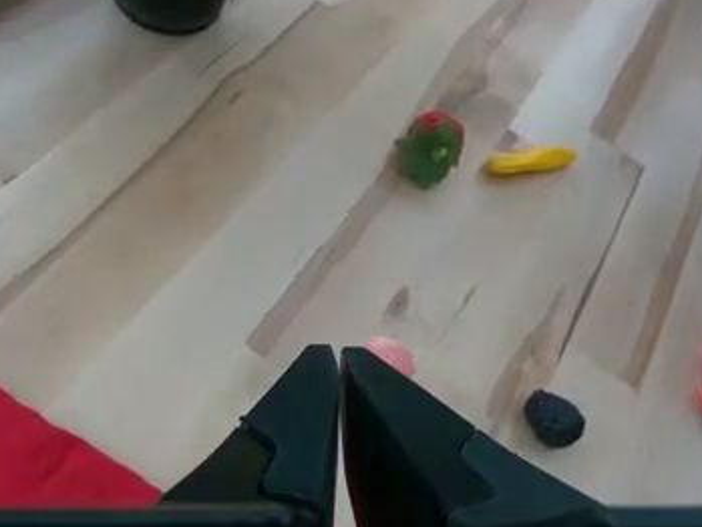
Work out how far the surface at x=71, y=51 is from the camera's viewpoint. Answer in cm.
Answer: 33.6 cm from the camera.
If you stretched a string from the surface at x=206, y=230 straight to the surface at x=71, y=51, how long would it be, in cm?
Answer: That's roughly 12.9 cm.
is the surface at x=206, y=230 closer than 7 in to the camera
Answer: No
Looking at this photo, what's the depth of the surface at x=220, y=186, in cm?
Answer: I'd estimate 32.8 cm.
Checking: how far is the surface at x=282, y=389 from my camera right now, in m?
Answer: I'd say 0.086 m.
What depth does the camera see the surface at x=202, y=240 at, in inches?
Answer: Its depth is about 12.2 in.
